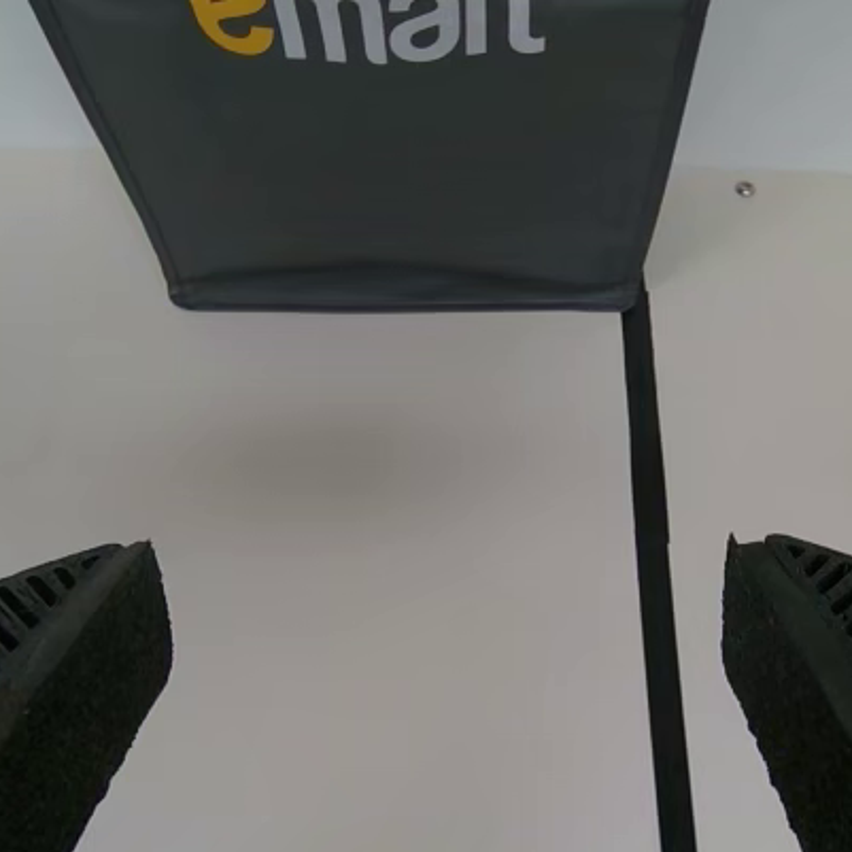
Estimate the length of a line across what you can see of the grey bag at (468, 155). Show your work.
True size ~ 28.8 cm
Edges: (109, 155), (670, 155)
Apparent size = 670 - 109 = 561 px
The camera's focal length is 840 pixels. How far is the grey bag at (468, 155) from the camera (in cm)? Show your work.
Distance = focal length * true size / apparent size = 840 * 28.8 / 561 = 43.1 cm
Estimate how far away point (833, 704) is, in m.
0.081
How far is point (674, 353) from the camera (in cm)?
52.8
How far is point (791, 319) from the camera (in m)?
0.544
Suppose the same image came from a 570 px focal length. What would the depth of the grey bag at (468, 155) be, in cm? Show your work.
Distance = focal length * true size / apparent size = 570 * 28.8 / 561 = 29.3 cm
